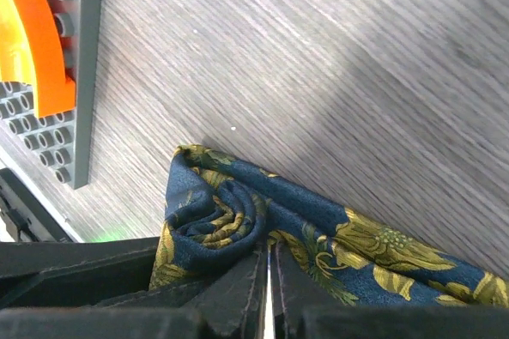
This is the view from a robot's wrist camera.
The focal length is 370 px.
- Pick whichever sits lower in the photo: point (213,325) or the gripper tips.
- point (213,325)
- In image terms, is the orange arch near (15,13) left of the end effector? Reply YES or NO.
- YES
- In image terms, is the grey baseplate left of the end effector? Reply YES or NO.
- YES
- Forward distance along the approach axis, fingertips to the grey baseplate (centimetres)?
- approx. 7.6 cm
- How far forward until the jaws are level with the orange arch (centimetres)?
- approx. 6.8 cm
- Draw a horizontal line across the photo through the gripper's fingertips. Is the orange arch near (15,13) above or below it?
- above
